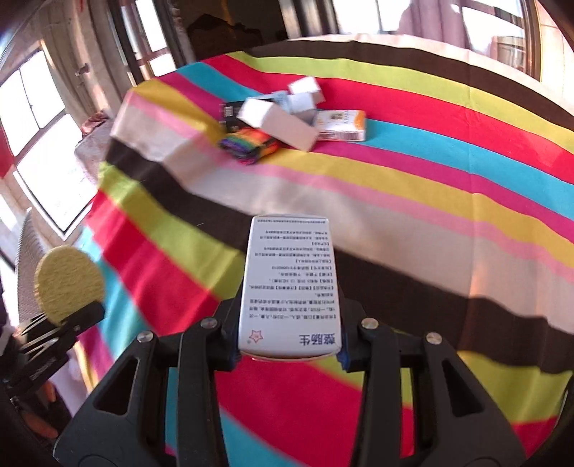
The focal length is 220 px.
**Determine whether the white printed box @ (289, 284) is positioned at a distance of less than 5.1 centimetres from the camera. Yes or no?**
no

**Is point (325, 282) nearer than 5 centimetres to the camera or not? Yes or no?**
no

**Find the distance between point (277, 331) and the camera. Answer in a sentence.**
Point (277, 331) sits about 7.5 centimetres away.

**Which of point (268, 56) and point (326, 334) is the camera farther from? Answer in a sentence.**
My answer is point (268, 56).

